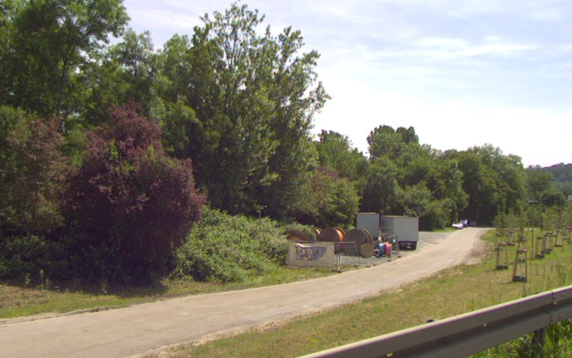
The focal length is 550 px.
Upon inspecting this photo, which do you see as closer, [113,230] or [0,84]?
[113,230]

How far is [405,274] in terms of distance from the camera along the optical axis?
1452 inches

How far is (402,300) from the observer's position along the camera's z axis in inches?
1028

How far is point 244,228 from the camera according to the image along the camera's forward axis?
1512 inches

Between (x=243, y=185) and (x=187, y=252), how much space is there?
16182 millimetres

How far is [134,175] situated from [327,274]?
14.8 meters

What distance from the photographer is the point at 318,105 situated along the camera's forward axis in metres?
51.6

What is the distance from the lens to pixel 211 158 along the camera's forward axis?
51202 millimetres

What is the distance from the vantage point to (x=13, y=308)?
760 inches

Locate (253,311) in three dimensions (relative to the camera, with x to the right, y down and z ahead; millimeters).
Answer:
(-1284, 5078, 21954)

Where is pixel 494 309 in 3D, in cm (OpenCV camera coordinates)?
(823, 505, 2349)

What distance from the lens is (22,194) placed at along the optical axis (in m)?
24.8

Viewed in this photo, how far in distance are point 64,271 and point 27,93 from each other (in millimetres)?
23363

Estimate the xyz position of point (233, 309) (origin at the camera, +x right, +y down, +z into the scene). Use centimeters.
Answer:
(-210, 506, 2210)

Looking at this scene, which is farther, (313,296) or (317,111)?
(317,111)

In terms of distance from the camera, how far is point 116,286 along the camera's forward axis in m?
25.8

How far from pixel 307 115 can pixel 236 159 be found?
9.34 metres

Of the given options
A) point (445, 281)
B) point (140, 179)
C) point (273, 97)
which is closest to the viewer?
point (140, 179)

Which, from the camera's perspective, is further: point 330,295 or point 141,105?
point 141,105

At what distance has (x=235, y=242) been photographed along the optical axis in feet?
119

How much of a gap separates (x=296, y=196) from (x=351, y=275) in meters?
15.8

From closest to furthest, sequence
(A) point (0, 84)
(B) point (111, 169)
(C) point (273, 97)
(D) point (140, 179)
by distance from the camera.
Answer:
1. (B) point (111, 169)
2. (D) point (140, 179)
3. (A) point (0, 84)
4. (C) point (273, 97)

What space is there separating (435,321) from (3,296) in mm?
16890
